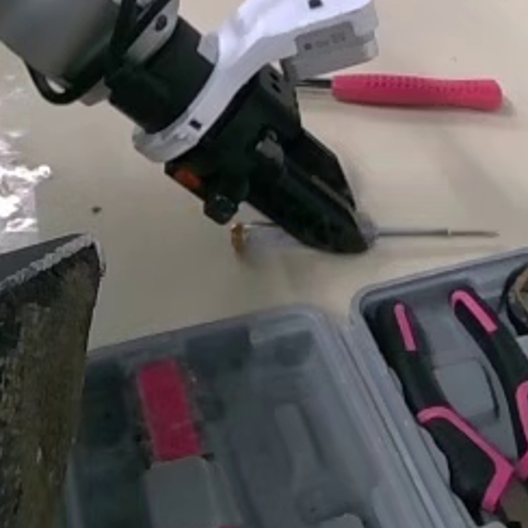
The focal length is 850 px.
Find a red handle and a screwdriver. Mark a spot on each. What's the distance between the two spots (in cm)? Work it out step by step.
Red handle: at (368, 89), depth ≈ 49.9 cm
Screwdriver: at (245, 230), depth ≈ 41.9 cm
Gap across the image ≈ 10.5 cm
Depth gap = 49.9 - 41.9 = 8.0 cm
Total distance = sqrt(gap across the image^2 + depth gap^2) = sqrt(10.5^2 + 8.0^2) = 13.2 cm
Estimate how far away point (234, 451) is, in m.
0.314
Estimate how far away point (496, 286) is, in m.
0.375
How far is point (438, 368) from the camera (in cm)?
34.6
